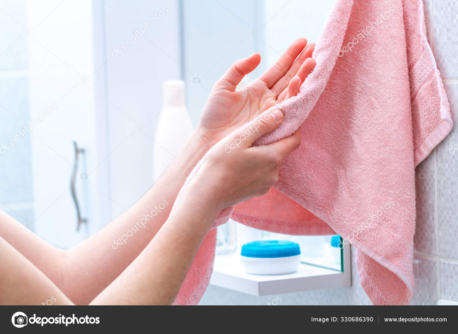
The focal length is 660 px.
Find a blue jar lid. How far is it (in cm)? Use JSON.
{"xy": [270, 249], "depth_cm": 94.0}
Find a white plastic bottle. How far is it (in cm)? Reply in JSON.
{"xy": [171, 127], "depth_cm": 117.4}
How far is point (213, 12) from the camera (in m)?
1.291
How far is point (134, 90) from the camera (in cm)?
136.3
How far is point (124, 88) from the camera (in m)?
1.352
